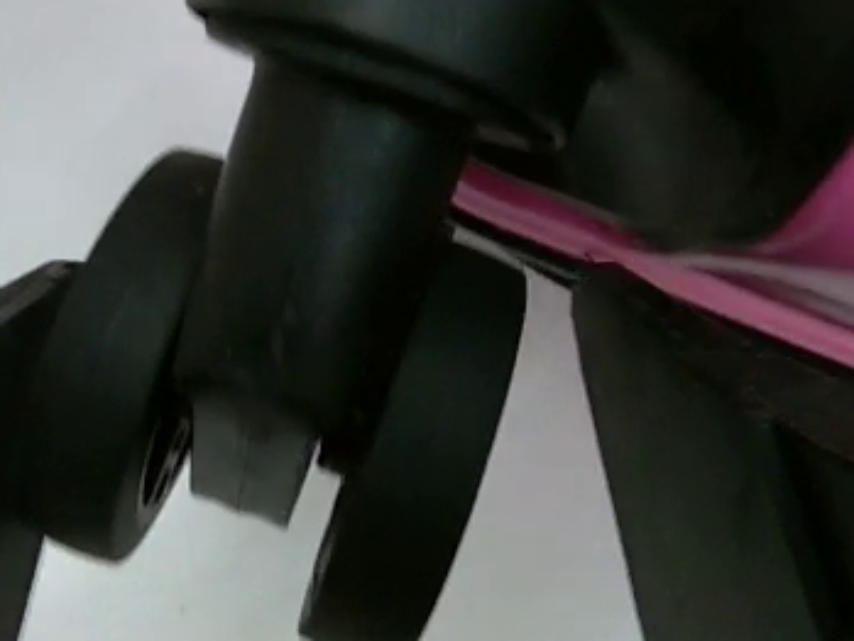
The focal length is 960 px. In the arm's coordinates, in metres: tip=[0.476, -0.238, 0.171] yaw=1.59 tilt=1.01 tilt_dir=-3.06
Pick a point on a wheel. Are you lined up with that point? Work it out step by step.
Wheel: pixel (404, 497)
Spot straight below the gripper: (315, 287)
Error right in the picture: about 0.016 m
Error up in the picture: about -0.023 m
Picture right, in the arm's axes = (cos(yaw), sin(yaw)) = (cos(1.59), sin(1.59)) = (-0.019, 1.000)
Picture up, in the arm's axes = (-sin(yaw), cos(yaw)) = (-1.000, -0.019)
Move = error right * picture right + error up * picture up = 0.016 * (-0.019, 1.000) + (-0.023) * (-1.000, -0.019) = (0.023, 0.016) m
Target = tip + move = (0.476, -0.238) + (0.023, 0.016) = (0.499, -0.222) m
Distance to move = sqrt(0.023^2 + 0.016^2) = 0.028 m
Lined up (within 0.02 m)? 0.028 >= 0.02, so no
